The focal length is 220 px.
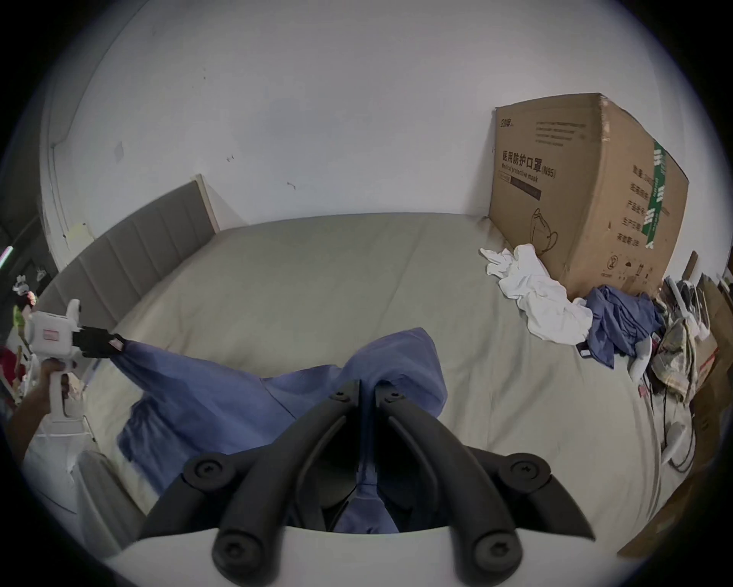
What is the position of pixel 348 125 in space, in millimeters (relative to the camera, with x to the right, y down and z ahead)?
(-74, -698, 722)

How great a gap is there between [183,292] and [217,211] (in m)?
0.726

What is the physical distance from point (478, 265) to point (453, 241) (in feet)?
0.500

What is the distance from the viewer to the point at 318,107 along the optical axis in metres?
0.674

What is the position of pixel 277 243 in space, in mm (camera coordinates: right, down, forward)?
(-337, -193, 770)

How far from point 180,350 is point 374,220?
801mm

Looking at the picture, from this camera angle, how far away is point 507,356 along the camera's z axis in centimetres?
31.8

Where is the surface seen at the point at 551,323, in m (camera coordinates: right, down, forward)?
(0.365, 0.057, 0.325)

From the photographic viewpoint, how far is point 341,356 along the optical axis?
1.190ft

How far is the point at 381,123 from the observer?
2.302 feet

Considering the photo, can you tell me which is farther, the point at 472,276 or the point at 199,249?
the point at 199,249

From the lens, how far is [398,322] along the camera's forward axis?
41.2 cm

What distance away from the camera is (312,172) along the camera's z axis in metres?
0.876

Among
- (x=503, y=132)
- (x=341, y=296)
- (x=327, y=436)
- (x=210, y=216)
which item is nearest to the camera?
(x=327, y=436)

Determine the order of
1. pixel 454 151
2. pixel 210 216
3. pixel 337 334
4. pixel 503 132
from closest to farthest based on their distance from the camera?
pixel 337 334 < pixel 503 132 < pixel 454 151 < pixel 210 216

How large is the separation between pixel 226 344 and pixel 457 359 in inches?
18.09

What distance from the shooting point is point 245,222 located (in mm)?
1090

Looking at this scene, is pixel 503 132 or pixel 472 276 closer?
pixel 472 276

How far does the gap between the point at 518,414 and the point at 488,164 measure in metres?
0.929

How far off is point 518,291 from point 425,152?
67.6 cm

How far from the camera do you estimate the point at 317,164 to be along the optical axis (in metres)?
0.851

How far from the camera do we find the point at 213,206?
103.4 centimetres

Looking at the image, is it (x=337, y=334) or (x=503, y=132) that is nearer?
(x=337, y=334)
